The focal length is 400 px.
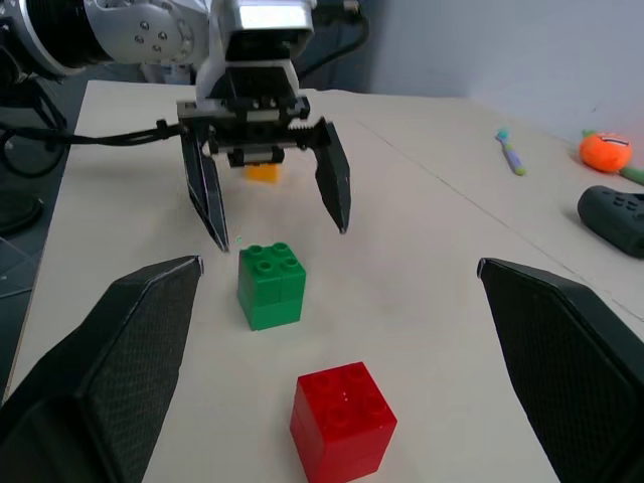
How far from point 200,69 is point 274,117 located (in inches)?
2.50

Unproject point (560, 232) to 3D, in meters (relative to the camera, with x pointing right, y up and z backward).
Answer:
(0.261, 0.007, -0.414)

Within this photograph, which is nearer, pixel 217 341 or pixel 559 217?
pixel 217 341

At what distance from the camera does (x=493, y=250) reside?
0.36 meters

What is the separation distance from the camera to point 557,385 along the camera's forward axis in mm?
69

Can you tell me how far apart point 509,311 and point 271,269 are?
0.473ft

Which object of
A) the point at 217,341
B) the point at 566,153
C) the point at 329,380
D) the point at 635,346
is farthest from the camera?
the point at 566,153

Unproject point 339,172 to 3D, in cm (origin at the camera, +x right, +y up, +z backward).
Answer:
(1.6, 4.1, -24.6)

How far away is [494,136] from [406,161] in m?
0.28

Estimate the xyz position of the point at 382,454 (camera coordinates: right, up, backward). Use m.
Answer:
(0.029, -0.091, -0.167)

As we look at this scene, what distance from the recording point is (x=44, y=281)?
0.794 feet

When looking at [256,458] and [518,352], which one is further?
[256,458]

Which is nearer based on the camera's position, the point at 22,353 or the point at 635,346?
the point at 635,346

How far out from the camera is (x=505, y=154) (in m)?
0.61

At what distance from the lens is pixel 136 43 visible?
0.887 ft

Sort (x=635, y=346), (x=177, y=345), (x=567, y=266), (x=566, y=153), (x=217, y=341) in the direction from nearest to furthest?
1. (x=635, y=346)
2. (x=177, y=345)
3. (x=217, y=341)
4. (x=567, y=266)
5. (x=566, y=153)

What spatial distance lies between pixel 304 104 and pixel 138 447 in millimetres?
216

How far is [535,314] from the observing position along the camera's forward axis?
0.08 meters

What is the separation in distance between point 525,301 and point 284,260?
0.15m

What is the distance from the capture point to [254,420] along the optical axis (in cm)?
18.9

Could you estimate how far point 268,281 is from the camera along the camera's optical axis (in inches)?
8.37

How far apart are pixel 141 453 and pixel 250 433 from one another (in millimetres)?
129

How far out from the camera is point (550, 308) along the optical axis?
7.2 centimetres
